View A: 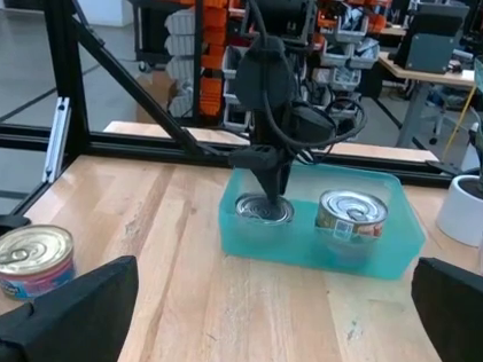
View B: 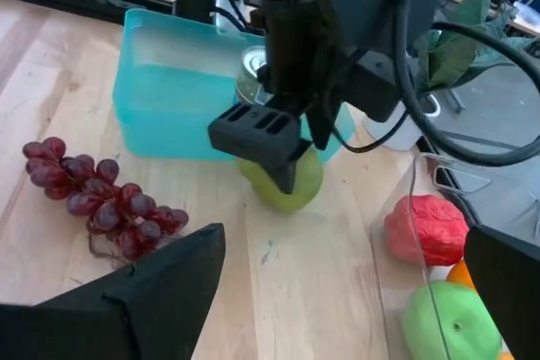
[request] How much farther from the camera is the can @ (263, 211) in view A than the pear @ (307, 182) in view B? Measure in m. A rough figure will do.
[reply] 0.16 metres
